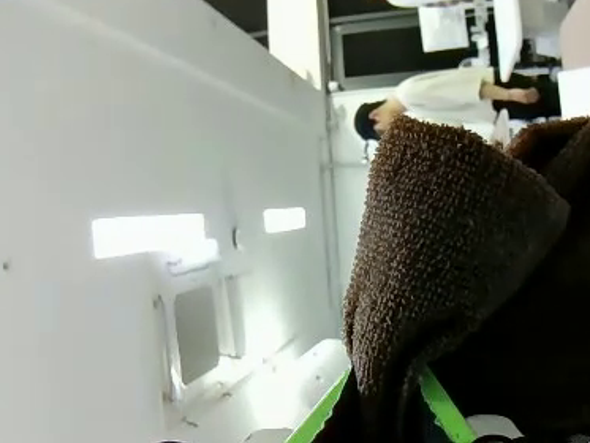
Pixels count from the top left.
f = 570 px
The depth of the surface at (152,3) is 10ft.
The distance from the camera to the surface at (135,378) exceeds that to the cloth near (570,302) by 8ft.
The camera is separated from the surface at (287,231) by 16ft.
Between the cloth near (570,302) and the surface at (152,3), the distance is 11ft.
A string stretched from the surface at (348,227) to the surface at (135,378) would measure 13ft.
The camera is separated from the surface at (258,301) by 13ft.
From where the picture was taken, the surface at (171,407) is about 9ft away.
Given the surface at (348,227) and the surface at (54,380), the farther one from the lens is the surface at (348,227).
